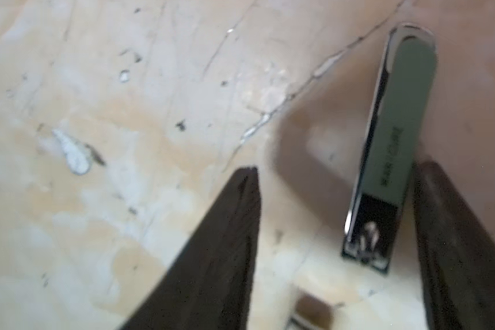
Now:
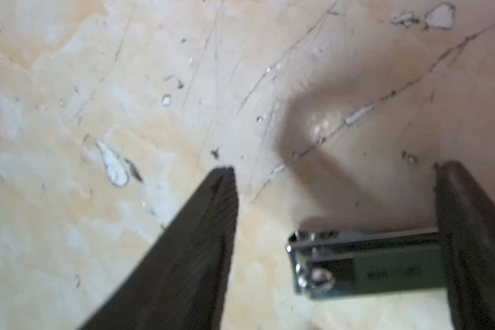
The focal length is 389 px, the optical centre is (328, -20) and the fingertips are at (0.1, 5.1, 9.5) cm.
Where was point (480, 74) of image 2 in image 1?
[446, 9]
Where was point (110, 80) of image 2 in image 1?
[61, 63]
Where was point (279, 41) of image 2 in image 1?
out of view
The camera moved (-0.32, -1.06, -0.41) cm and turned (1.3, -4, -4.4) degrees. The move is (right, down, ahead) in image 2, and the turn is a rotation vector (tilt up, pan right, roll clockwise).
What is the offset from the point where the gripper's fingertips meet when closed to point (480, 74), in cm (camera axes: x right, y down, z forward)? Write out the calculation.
In image 1: (446, 9)
Lens distortion: small, but non-square pixels can throw off triangulation
Depth: about 9.5 cm
Right of the camera: about 3.7 cm
Down from the camera: about 2.1 cm
From the fingertips = (right, down, depth) - fingertips = (3.7, 2.1, 9.5) - (0.1, 5.1, 9.5) = (3.6, -3.0, 0.0) cm
Would closing now pinch that exact spot? no
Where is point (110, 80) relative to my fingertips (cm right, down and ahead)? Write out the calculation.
In image 1: (61, 63)
Lens distortion: small
Without the rotation = (61, 63) rotated by (-1.3, 4, 4.4) degrees = (93, 49)
Shift in y = 49 - 80 = -31 px
Pixels from centre = 49 - (-20) = 69 px
Depth = (focal length * move down - pixels from centre * move ahead) / shift = (389 * (-1.06) - 69 * (-0.41)) / (-31) = (-412.34 - (-28.29)) / (-31) = -384.05 / (-31) = 12.4 cm
Right of the camera: about -7.0 cm
Down from the camera: about 3.0 cm
From the fingertips = (right, down, depth) - fingertips = (-7.0, 3.0, 12.4) - (0.1, 5.1, 9.5) = (-7.1, -2.1, 2.9) cm
Would closing now pinch that exact spot? no
